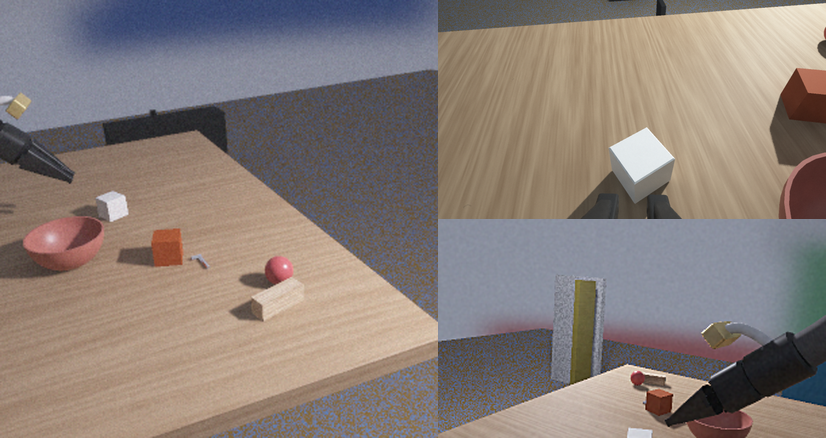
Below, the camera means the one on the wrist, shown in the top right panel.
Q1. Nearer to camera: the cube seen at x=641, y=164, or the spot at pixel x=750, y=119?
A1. The cube seen at x=641, y=164.

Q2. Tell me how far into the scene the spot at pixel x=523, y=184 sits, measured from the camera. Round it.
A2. 9 in.

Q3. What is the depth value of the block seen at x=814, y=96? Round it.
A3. 10 in.

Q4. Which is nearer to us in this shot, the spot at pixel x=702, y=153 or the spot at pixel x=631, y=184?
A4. The spot at pixel x=631, y=184.

